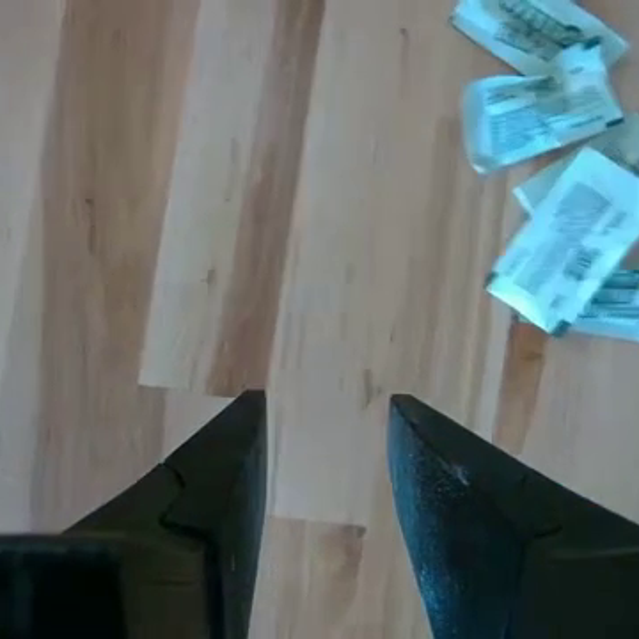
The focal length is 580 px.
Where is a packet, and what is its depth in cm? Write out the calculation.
Position in the image: (600, 210)
Endpoints: (521, 312), (628, 172)
Size in the image = sqrt((628 - 521)^2 + (312 - 172)^2) = 176 px
True size: about 6.1 cm
Distance from the camera = focal length * true size / size in the image = 580 * 6.1 / 176 = 20.1 cm
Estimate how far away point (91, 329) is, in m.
0.193
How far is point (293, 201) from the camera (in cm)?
20.3
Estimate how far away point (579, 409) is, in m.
0.218
